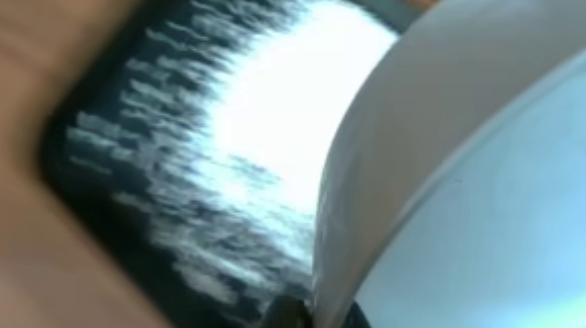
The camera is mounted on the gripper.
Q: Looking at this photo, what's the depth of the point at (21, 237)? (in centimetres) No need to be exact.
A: Depth: 40 centimetres.
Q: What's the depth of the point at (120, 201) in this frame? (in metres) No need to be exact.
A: 0.37 metres, roughly.
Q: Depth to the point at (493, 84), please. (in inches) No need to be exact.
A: Close to 3 inches.
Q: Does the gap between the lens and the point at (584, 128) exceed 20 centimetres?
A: No.
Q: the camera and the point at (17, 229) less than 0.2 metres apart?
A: No.
